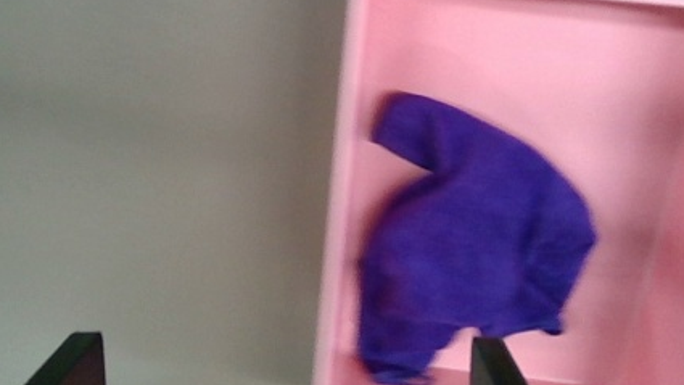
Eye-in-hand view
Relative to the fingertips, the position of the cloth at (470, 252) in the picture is higher.
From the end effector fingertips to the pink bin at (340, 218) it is 20 cm.
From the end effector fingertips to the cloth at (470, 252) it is 28 cm.
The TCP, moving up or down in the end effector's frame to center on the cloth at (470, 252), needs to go 6 cm down.
